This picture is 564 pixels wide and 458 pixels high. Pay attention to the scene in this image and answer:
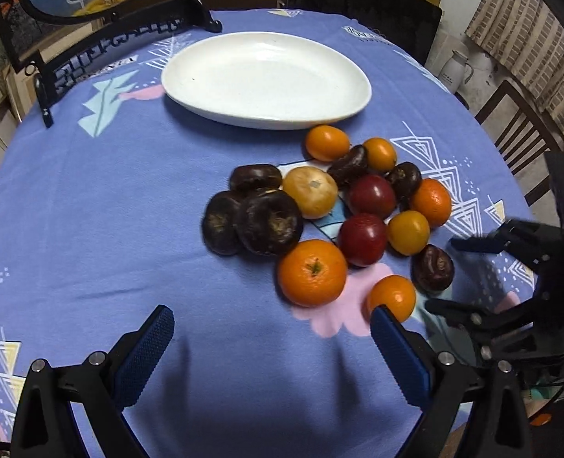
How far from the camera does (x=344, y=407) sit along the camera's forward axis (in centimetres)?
13.0

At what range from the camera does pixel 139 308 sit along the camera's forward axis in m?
0.145

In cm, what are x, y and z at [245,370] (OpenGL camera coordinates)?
(-2.3, -9.3, -13.7)

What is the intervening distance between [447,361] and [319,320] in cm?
10.5

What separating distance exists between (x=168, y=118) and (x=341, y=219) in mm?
213

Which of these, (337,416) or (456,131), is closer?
(337,416)

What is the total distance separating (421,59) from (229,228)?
1.779 m

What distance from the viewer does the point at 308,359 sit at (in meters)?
0.145

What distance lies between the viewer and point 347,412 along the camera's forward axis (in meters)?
0.128

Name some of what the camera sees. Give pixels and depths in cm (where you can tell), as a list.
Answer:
- empty white plate [267,78]: 26.8 cm
- black ornamental stand [117,29]
- wooden chair [518,131]
- yellow fruit [309,192]: 17.0 cm
- white kettle [456,66]

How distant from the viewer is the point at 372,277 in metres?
0.177

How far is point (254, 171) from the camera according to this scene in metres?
0.164

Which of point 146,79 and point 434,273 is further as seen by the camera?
point 146,79

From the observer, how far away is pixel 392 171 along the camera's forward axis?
19.9cm

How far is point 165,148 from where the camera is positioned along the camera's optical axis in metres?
0.210

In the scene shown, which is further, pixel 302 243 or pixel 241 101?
pixel 241 101

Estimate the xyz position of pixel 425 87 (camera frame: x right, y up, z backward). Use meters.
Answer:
(0.272, 0.270, -0.339)

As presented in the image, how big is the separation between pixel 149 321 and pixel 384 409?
6.65 inches
